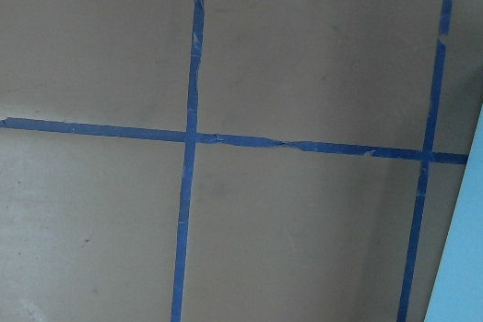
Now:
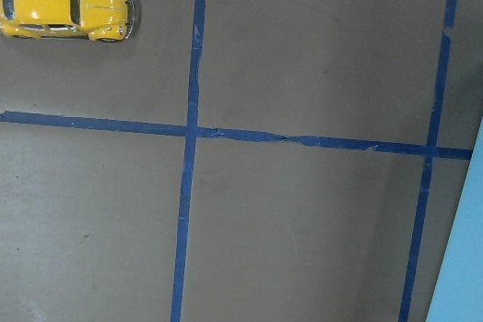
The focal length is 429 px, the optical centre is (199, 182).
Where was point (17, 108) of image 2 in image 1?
[19, 114]
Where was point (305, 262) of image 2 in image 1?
[303, 266]
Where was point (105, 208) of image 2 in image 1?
[106, 212]
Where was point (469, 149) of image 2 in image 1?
[465, 154]
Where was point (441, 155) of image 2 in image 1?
[437, 160]
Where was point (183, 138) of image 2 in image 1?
[183, 144]
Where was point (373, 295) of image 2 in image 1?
[371, 299]
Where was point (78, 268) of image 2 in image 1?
[79, 273]
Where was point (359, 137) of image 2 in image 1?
[356, 143]
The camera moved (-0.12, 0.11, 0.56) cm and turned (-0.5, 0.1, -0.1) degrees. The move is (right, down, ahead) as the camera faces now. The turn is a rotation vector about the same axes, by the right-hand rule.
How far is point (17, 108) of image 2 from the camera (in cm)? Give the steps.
Match in image 1: (19, 114)
Lens distortion: small
With the camera's turn undone = (19, 114) rotated by (0.5, -0.1, 0.1) degrees = (18, 110)
Parallax in y = 110 - 108 = 2 px, too small to triangulate
Estimated depth ≈ 40.0 cm
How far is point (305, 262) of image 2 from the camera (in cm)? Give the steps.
Match in image 1: (303, 266)
Lens distortion: small
With the camera's turn undone = (303, 266) rotated by (0.5, -0.1, 0.1) degrees = (302, 262)
Parallax in x = 302 - 305 = -3 px, too small to triangulate
Estimated depth ≈ 43.5 cm
